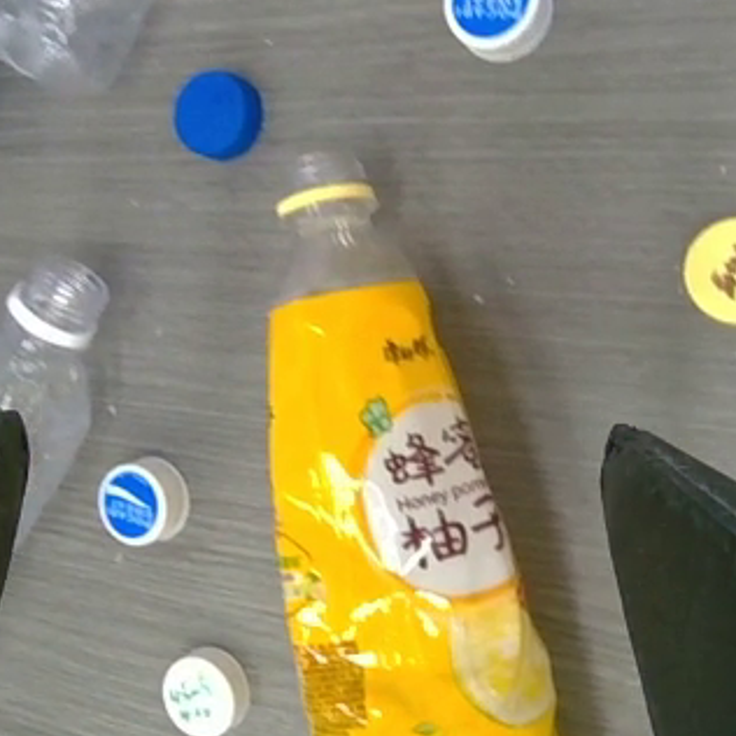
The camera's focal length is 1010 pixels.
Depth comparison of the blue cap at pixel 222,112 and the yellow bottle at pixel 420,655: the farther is the blue cap.
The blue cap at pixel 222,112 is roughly 3.1 cm across.
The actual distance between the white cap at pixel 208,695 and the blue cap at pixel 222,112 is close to 20.3 cm.
